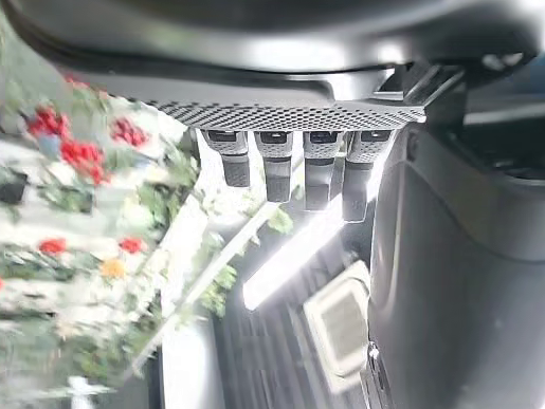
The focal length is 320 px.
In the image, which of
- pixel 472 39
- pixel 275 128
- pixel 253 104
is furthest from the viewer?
pixel 275 128

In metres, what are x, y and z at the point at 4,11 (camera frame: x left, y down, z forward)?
(0.041, -0.030, 0.055)

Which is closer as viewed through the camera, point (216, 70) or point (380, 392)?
point (216, 70)

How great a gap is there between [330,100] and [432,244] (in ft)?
0.11

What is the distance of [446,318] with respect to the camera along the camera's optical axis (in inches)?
2.28

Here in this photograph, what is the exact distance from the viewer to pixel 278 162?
16.5cm

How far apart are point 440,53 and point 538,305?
0.04 metres

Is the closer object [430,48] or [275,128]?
[430,48]

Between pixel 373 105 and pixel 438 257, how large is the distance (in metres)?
0.03

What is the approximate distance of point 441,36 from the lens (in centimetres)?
4.7

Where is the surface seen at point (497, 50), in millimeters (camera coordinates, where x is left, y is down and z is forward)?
(-34, -23, 48)

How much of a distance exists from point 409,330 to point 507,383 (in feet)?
0.07

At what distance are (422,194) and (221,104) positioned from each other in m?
0.04

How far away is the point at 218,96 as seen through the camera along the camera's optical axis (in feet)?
0.21

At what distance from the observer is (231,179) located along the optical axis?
174 millimetres

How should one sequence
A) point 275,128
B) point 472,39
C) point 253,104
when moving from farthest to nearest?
point 275,128, point 253,104, point 472,39

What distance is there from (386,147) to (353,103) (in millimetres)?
64

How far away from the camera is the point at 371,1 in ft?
0.14

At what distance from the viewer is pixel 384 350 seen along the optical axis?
0.08 m

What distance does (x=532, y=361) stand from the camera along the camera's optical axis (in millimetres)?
55

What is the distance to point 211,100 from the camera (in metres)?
0.07

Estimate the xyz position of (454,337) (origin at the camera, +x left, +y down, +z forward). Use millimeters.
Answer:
(-35, 25, 57)

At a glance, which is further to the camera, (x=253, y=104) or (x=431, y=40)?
(x=253, y=104)
